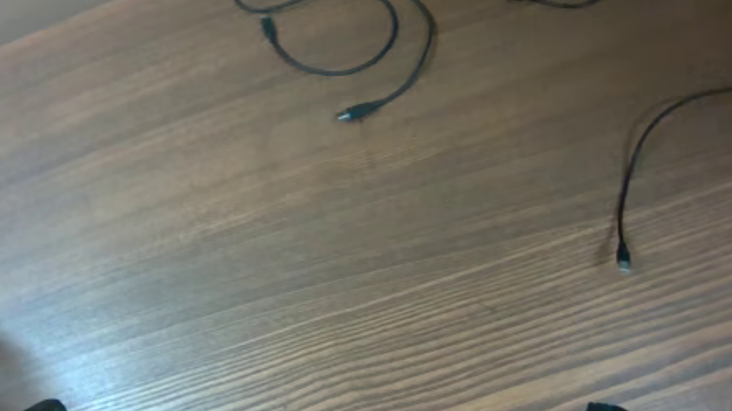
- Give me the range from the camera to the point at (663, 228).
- 47.4 cm
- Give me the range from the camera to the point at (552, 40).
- 57.2 cm
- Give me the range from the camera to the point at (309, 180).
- 54.5 cm
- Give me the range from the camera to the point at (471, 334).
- 45.9 cm
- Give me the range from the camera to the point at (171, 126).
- 59.9 cm
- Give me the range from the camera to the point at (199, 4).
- 67.3 cm
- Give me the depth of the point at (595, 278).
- 46.5 cm
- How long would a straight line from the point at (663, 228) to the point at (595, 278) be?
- 7.4 cm
